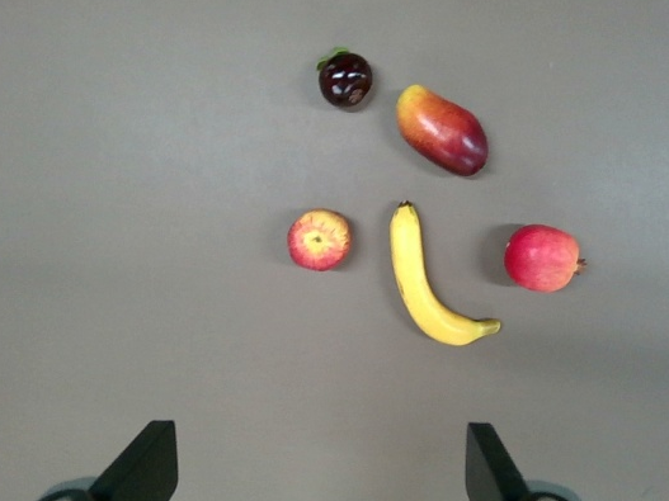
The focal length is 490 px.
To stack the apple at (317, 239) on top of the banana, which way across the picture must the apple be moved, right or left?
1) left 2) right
2) right
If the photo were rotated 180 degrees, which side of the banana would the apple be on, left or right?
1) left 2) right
2) right
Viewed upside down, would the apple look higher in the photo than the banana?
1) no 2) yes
1) no
